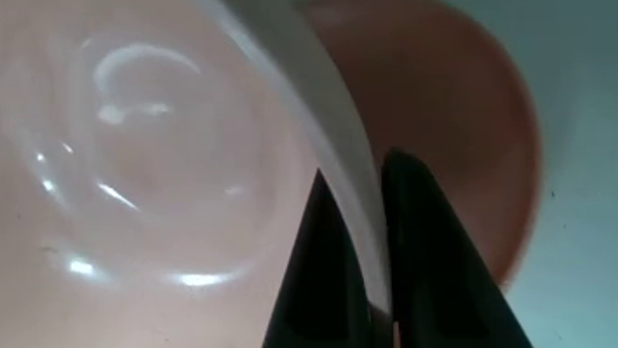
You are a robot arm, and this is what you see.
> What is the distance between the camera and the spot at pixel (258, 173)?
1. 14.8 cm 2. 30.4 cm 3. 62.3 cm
1
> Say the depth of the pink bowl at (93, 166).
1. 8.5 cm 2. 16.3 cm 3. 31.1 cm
2
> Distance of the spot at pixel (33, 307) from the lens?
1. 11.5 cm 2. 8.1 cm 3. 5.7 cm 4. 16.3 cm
4
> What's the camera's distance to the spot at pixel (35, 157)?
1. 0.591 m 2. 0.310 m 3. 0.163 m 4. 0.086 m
3
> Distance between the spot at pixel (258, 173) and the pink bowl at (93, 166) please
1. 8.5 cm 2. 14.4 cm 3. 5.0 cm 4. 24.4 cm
3
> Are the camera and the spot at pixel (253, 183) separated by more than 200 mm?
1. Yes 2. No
2
